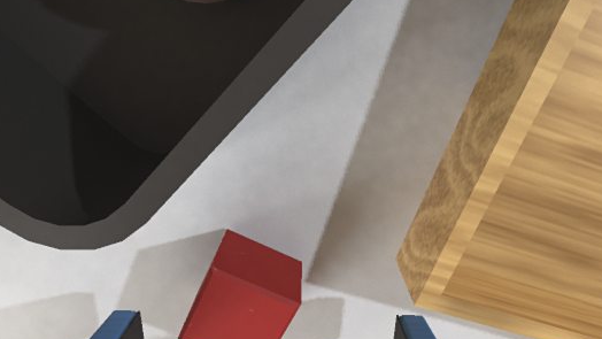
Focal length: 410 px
Question: How big is the sideways gap from the hand to the spot at pixel (233, 160), and which way?
Answer: Left 0.5 inches.

Question: How big is the sideways gap from the hand to the spot at pixel (66, 264), and which way?
Answer: Left 3.3 inches.

Question: The block within 0.4 inches of the fingers' ends? (Y/N)
Answer: N.

